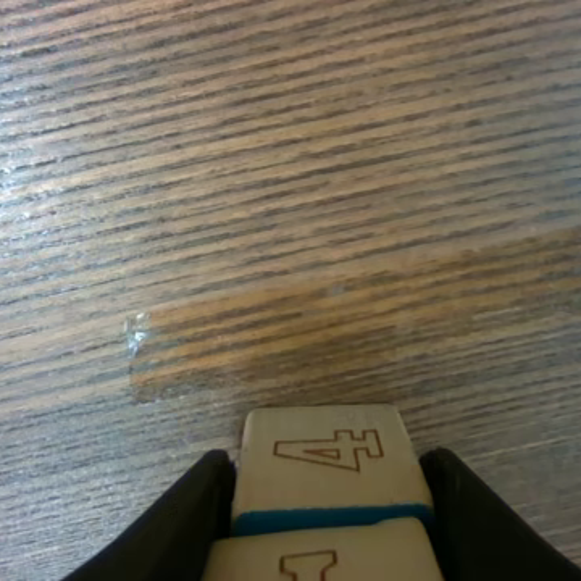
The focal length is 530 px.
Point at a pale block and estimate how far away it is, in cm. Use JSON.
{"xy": [381, 551], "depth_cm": 6.9}
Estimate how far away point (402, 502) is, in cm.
7.6
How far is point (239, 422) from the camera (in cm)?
10.4
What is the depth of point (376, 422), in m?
0.10
